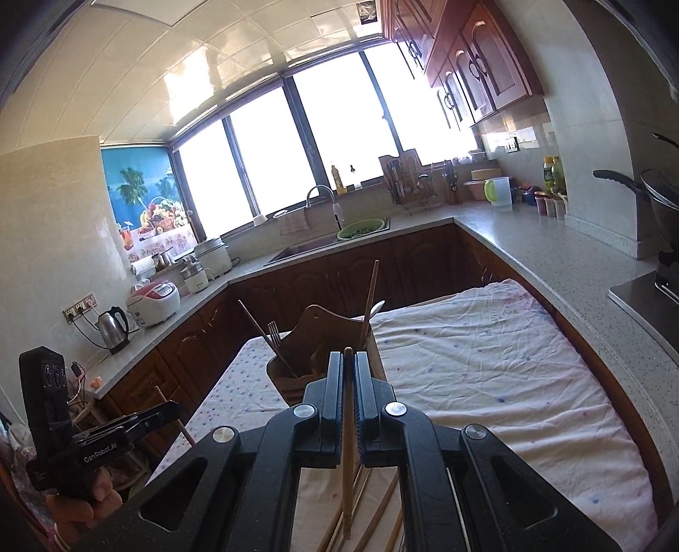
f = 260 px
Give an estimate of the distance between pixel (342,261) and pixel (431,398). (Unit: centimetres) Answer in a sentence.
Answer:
Measured in 3D, the distance from pixel (342,261) to pixel (431,398) is 110.8 cm.
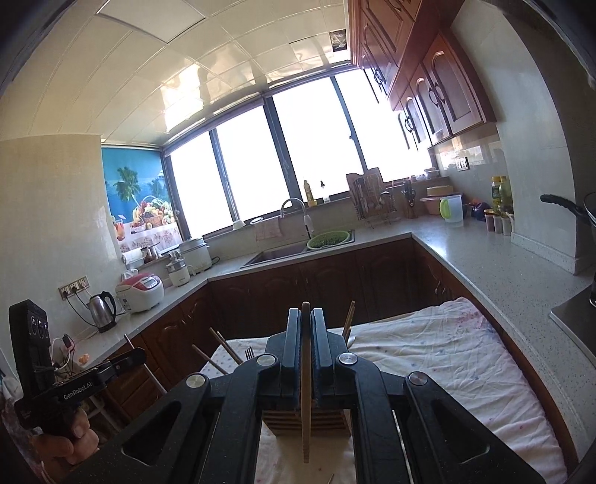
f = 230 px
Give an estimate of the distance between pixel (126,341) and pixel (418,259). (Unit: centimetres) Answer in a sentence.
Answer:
Measured in 3D, the distance from pixel (126,341) to pixel (418,259) is 158.8 cm.
